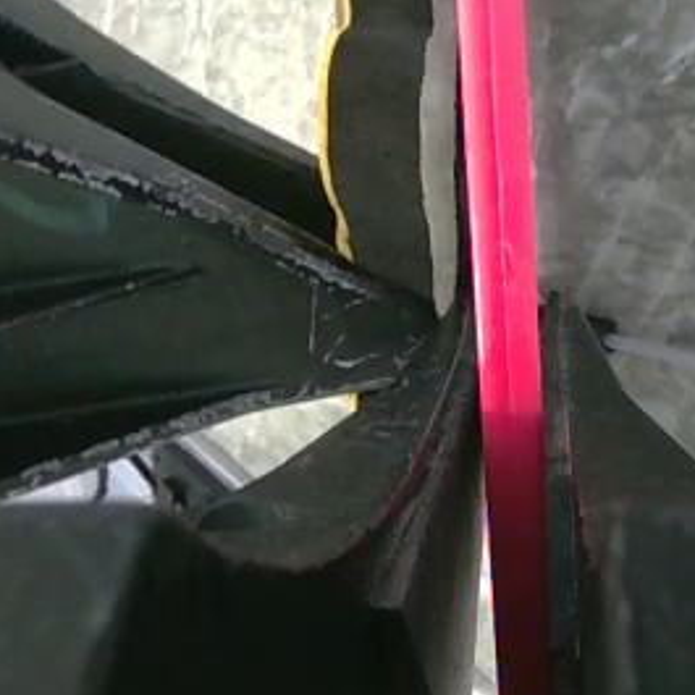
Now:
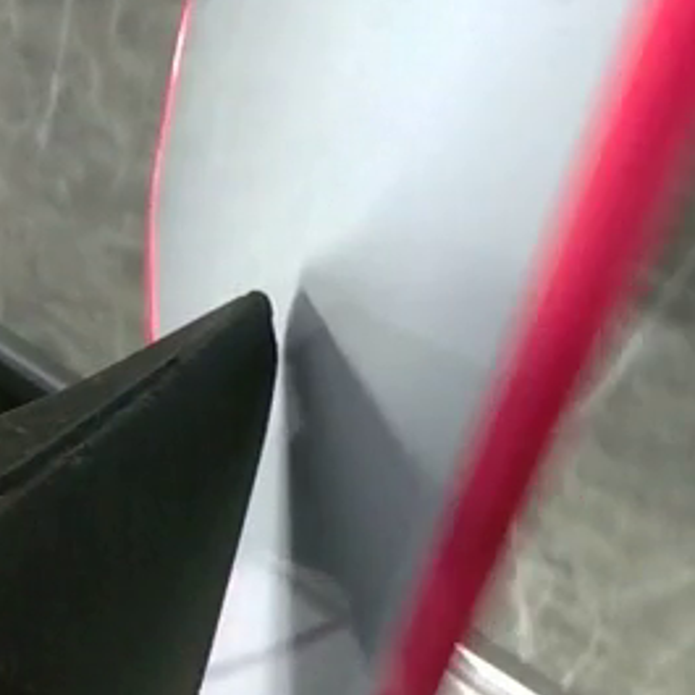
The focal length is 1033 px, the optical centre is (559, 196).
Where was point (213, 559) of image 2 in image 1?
on the gripper
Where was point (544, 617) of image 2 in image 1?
out of view
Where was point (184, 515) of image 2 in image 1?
on the gripper
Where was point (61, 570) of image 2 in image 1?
on the gripper
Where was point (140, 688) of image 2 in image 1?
on the gripper
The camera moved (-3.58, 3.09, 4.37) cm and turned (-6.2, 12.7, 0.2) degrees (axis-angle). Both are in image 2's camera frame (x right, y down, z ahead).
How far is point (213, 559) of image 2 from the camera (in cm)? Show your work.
Match in image 1: it moves with the camera, so can't triangulate
Estimated depth: about 12.4 cm
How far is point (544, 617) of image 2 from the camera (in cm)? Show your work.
Match in image 1: out of view, so can't triangulate
Estimated depth: about 38.3 cm
